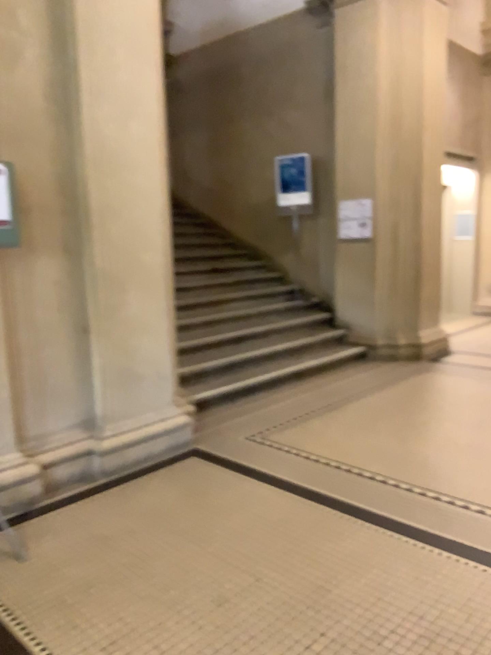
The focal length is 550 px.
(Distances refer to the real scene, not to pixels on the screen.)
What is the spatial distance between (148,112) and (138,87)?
0.17m

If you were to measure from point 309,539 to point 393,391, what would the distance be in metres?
2.63

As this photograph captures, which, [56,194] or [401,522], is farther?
[56,194]

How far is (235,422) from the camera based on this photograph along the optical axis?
437 cm

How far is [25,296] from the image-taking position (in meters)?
3.09

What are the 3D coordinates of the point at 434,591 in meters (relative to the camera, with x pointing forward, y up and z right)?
(2.21, -1.06, 0.75)

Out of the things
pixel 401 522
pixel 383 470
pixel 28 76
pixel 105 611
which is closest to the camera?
pixel 105 611

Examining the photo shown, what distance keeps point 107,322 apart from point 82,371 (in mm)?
344

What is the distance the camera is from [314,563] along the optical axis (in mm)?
2430

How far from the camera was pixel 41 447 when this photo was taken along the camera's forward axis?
3209 millimetres

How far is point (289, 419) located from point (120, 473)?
1.49 m

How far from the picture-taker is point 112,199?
3354 mm

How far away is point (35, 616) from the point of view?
2129 millimetres

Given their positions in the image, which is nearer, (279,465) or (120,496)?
(120,496)

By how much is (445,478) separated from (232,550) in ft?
4.63

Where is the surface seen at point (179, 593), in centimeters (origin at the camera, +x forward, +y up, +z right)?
(225, -109, -27)

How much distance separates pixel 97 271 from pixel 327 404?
7.63 ft

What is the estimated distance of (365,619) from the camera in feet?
6.76

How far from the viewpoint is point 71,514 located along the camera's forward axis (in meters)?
2.94

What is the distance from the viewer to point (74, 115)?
10.6ft

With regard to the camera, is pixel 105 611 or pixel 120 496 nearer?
pixel 105 611

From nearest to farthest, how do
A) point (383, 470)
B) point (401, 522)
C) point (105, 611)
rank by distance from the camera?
point (105, 611)
point (401, 522)
point (383, 470)

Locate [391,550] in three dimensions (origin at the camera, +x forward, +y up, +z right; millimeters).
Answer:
(2518, -1024, 660)
